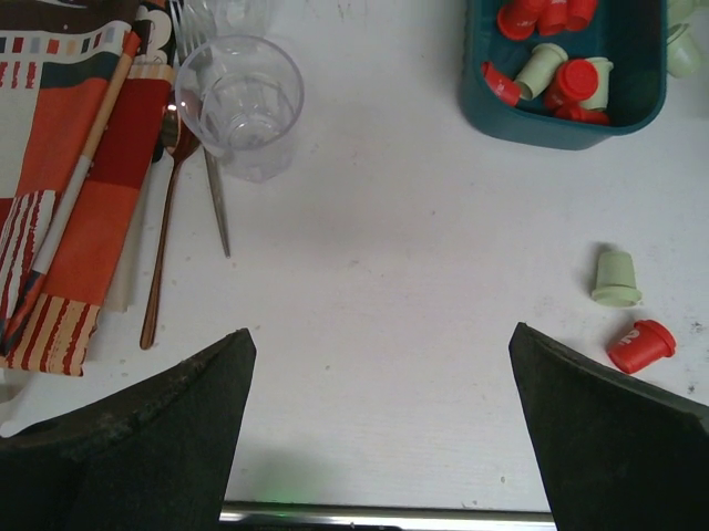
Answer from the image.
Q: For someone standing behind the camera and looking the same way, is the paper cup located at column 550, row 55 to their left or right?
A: Right.
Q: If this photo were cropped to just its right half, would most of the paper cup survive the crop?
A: Yes.
